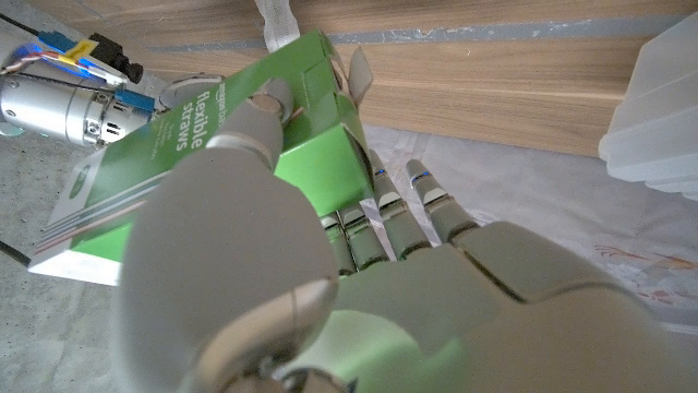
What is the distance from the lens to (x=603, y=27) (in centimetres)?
20.2

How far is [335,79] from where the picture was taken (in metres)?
0.117

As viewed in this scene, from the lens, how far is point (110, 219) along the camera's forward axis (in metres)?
0.131

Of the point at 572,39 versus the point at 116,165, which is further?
the point at 572,39

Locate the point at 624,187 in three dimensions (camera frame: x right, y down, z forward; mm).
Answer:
(438, -23, 379)

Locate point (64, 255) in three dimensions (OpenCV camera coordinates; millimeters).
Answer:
(-156, 27, 135)

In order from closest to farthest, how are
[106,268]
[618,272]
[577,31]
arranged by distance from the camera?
[106,268] < [577,31] < [618,272]

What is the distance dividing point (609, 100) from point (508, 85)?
0.103 m

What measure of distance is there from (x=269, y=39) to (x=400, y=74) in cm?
20.6

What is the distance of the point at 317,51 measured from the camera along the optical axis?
126mm

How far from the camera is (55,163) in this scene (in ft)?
2.097

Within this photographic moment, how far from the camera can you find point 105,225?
13.1 centimetres

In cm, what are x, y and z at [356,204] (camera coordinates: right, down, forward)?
(0.7, 0.1, 13.9)

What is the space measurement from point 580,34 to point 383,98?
0.868 feet

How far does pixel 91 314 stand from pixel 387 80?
1.066 meters

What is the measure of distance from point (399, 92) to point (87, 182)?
1.263 feet

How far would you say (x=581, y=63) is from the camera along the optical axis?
0.241 metres

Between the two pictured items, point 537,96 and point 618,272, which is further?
point 618,272

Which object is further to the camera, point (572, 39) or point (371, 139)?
point (371, 139)

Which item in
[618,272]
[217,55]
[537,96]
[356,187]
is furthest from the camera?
[217,55]

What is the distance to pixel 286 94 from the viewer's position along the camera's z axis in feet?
0.357

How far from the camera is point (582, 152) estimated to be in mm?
390

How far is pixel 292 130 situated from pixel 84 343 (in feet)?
3.677
